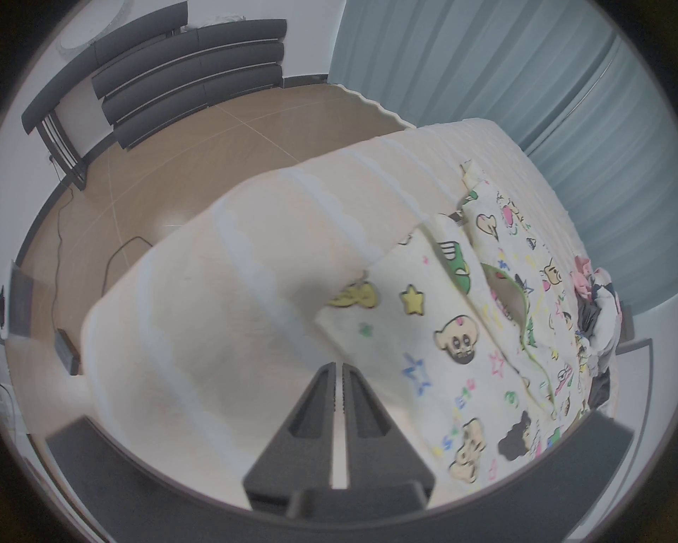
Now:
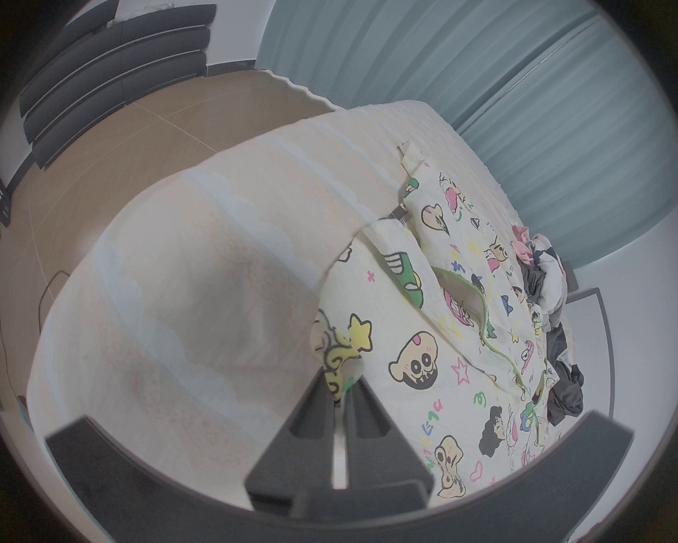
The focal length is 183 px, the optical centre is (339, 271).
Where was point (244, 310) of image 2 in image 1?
[327, 269]
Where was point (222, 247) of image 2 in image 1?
[316, 225]
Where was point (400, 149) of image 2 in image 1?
[462, 167]
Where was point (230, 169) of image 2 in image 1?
[322, 172]
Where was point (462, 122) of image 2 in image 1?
[531, 142]
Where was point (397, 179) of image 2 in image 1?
[457, 194]
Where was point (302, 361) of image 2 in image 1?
[362, 313]
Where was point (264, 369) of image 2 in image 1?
[333, 312]
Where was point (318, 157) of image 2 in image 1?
[390, 169]
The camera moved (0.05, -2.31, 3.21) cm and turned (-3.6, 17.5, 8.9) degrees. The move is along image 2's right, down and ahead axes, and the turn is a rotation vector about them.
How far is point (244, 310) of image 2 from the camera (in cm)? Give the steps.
Same point in image 1: (327, 269)
Lens distortion: too large to triangulate
Estimated depth ~ 7.8 cm
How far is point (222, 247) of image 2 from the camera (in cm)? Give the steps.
Same point in image 1: (316, 225)
Lens distortion: too large to triangulate
Estimated depth ~ 8.6 cm
